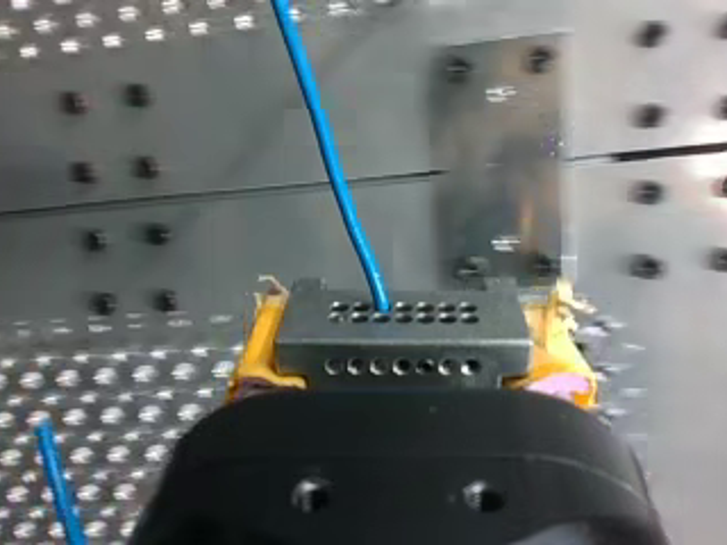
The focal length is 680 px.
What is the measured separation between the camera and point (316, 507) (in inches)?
2.90

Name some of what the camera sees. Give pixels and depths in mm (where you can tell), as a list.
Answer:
- blue cable [330, 171]
- black connector [398, 334]: 113 mm

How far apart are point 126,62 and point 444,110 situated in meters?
0.14

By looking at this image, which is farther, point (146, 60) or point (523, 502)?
point (146, 60)

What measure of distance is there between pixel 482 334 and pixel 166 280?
0.24 meters

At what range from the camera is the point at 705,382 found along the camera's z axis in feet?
0.94

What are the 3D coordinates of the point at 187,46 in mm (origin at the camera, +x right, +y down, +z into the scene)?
(-77, -99, 304)

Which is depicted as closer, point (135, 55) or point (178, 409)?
point (135, 55)

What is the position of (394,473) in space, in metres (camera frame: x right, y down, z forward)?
(0.003, 0.022, 0.074)

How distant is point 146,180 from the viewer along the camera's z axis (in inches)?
12.57

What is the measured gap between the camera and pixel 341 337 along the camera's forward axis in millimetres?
113

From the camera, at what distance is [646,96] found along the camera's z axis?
27.0cm

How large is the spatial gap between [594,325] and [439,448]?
234 mm

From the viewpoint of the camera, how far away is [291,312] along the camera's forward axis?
0.12 meters

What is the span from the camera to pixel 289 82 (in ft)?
0.98

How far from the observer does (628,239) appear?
282mm

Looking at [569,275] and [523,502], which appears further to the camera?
[569,275]

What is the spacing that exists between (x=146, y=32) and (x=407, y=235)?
5.70 inches
